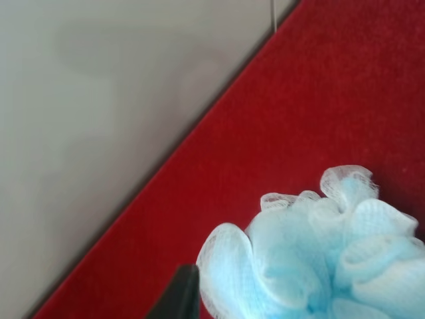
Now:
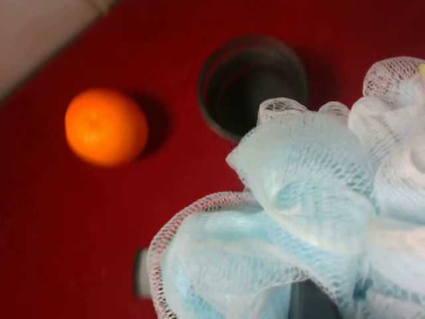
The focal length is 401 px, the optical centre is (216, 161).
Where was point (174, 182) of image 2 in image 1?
out of view
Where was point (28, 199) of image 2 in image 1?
out of view
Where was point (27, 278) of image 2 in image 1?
out of view
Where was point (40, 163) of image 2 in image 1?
out of view
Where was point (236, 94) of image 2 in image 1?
out of view
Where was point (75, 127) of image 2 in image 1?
out of view
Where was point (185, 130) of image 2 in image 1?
out of view
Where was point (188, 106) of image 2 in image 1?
out of view
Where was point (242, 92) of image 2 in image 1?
out of view
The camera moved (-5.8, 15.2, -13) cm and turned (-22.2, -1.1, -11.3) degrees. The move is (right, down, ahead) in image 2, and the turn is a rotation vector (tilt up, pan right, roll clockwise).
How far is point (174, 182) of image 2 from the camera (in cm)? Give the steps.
Same point in image 1: out of view, so can't triangulate
Depth ≈ 41.1 cm
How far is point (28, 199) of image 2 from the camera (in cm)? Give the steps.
Same point in image 1: out of view, so can't triangulate
Depth ≈ 43.2 cm
